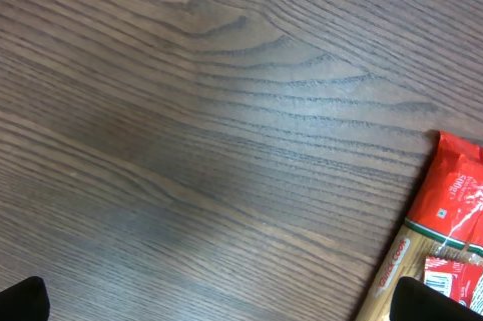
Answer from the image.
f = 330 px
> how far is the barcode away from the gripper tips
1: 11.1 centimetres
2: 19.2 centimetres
2
